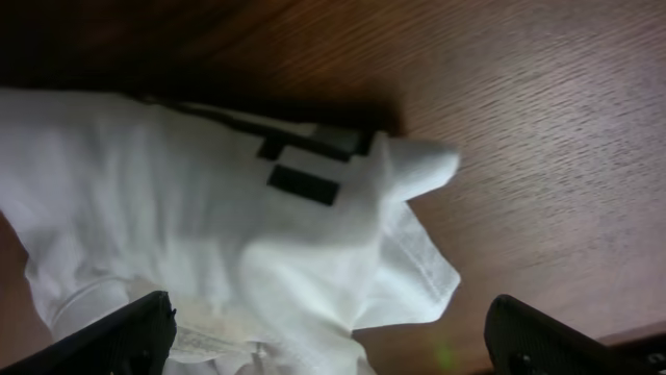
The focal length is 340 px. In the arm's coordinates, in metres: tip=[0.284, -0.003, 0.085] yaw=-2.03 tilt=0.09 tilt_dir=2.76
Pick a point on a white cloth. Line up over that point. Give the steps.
White cloth: pixel (142, 207)
Spot straight below the gripper: (329, 235)
Offset right in the image ≈ -0.075 m
Offset up in the image ≈ 0.004 m
Image right, in the arm's axes = (cos(yaw), sin(yaw)) = (cos(-2.03), sin(-2.03)) = (-0.443, -0.896)
Image up, in the arm's axes = (-sin(yaw), cos(yaw)) = (0.896, -0.443)
Move = offset right × image right + offset up × image up = -0.075 × (-0.443, -0.896) + 0.004 × (0.896, -0.443) = (0.037, 0.065) m
Target = tip + move = (0.284, -0.003) + (0.037, 0.065) = (0.321, 0.062) m
Length of the move = √(0.037² + 0.065²) = 0.075 m
Lined up before the move (within 0.02 m)? 0.075 ≥ 0.02, so no
